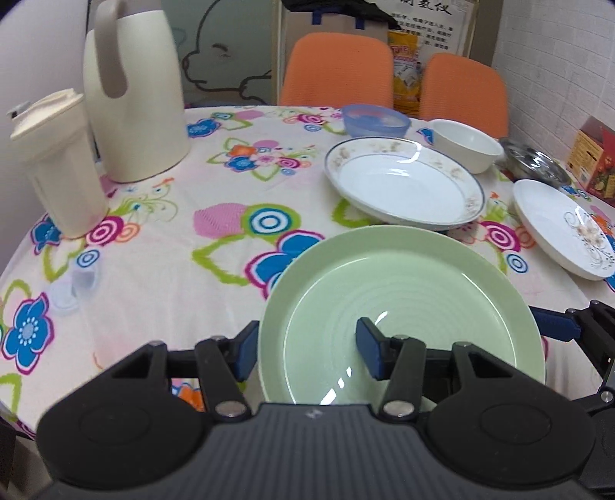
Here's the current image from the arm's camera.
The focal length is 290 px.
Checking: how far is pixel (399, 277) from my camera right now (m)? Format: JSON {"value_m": 0.181}
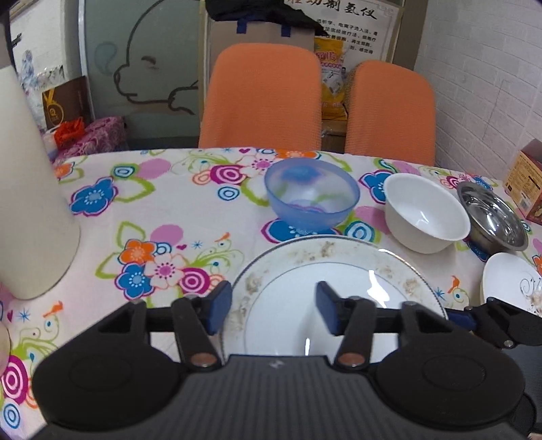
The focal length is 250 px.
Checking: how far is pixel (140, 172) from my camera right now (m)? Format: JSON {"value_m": 0.322}
